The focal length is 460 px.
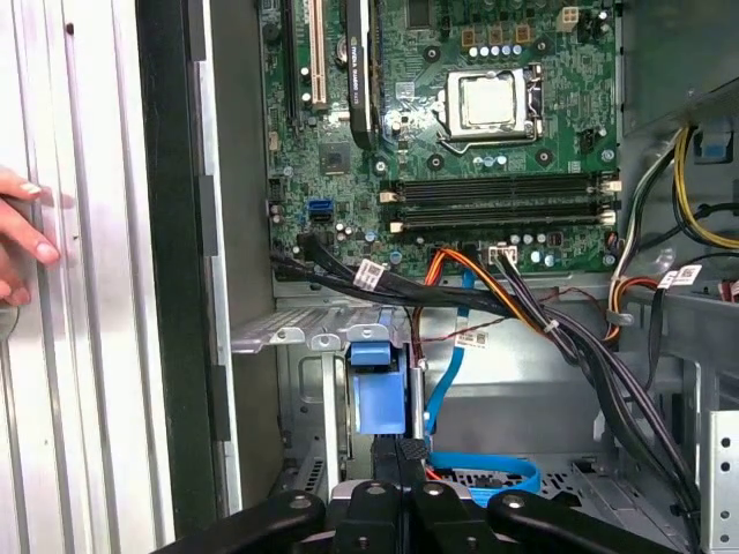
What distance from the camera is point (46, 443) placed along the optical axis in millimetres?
377

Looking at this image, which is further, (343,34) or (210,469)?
(343,34)

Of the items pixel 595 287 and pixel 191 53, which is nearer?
pixel 191 53

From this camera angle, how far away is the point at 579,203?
313mm

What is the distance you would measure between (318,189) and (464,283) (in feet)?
0.408

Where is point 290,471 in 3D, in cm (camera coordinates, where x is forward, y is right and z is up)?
(34.0, -5.7, -14.0)

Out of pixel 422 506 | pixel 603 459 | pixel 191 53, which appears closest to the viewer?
pixel 422 506

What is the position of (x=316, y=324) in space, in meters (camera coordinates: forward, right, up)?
(0.226, -0.025, -0.020)

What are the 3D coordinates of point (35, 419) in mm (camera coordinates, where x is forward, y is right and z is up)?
(376, -276, -113)

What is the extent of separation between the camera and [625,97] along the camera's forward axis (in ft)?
1.049

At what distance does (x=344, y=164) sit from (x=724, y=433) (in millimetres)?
260

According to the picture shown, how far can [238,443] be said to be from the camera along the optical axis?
19.1cm

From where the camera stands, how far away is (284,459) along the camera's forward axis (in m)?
0.351

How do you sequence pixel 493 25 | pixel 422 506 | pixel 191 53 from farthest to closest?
1. pixel 493 25
2. pixel 191 53
3. pixel 422 506

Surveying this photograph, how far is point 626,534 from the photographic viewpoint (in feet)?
0.320

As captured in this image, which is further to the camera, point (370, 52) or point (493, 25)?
point (493, 25)

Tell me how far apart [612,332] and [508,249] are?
0.087m

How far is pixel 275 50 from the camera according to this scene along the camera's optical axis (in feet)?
1.062

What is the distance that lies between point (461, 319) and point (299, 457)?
0.172m

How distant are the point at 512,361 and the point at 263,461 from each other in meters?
0.193

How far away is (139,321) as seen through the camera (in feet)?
1.198

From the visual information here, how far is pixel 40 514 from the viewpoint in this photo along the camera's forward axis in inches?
15.00

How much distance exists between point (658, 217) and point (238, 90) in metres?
0.300
